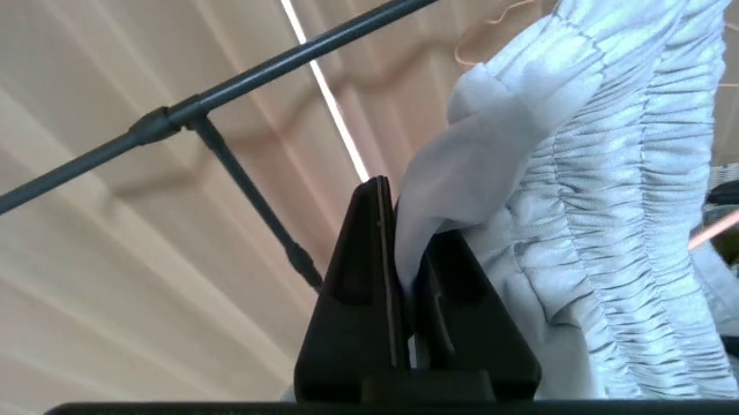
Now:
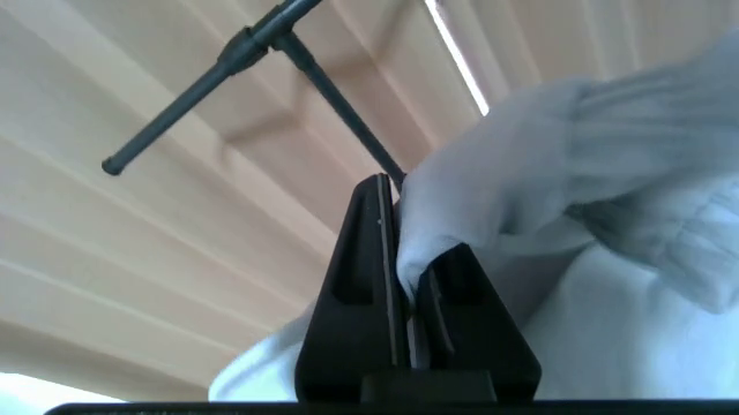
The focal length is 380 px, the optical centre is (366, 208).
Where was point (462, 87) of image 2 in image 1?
[352, 169]
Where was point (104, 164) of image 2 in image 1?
out of view
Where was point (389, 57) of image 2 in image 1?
[291, 136]
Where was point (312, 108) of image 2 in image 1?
[212, 173]
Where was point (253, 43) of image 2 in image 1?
[168, 122]
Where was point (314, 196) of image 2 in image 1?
[205, 254]
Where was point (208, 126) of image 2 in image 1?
[99, 179]
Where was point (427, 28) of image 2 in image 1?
[326, 120]
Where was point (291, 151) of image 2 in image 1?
[186, 210]
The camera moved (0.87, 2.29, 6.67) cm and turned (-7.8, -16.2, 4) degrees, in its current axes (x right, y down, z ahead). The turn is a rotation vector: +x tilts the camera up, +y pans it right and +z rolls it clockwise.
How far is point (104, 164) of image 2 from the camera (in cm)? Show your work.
Same point in image 1: out of view, so can't triangulate
Depth by eye ≈ 48.2 cm
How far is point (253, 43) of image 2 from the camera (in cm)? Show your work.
Same point in image 1: (168, 122)
Lens distortion: small
Without the rotation = (168, 122) rotated by (7.8, 16.2, -4) degrees = (279, 87)
Disparity in y = 87 - 43 = 44 px
Pixels from centre = 87 - 208 = -121 px
Depth = (focal length × move down - pixels from centre × move ahead) / disparity = (380 × 2.29 - (-121) × 6.67) / 44 = (870.2 - (-807.07)) / 44 = 1677.27 / 44 = 38.1 cm
